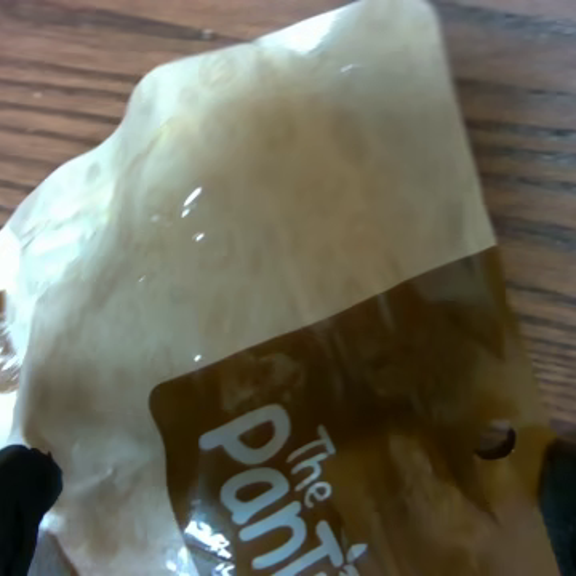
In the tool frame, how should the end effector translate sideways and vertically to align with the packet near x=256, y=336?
7 mm to the left, 24 mm up.

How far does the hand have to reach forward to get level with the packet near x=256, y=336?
10 mm.

